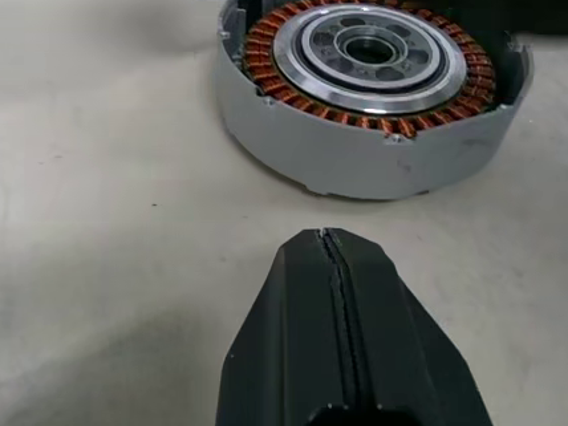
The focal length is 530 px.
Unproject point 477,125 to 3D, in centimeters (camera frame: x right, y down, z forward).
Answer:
(4.9, -2.3, 13.3)

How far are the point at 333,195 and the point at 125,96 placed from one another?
0.078 metres

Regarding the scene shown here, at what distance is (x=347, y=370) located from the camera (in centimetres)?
6.1

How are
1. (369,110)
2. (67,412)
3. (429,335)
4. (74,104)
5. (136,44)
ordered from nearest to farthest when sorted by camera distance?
(429,335) → (67,412) → (369,110) → (74,104) → (136,44)

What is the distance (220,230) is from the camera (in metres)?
0.139

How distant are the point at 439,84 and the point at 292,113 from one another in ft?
0.163

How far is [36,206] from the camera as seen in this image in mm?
140

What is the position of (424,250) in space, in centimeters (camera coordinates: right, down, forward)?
(3.7, 1.0, 14.0)

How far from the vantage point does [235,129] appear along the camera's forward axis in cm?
15.4

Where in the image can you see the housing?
(368, 94)

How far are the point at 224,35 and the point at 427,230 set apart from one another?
0.082 m

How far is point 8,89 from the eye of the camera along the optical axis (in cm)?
17.1

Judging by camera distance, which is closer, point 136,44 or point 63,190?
point 63,190

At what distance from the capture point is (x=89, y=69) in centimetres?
18.0

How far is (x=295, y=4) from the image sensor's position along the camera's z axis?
181mm

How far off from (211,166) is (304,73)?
38mm

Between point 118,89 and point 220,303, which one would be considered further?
point 118,89

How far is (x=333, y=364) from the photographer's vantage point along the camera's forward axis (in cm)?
6.2
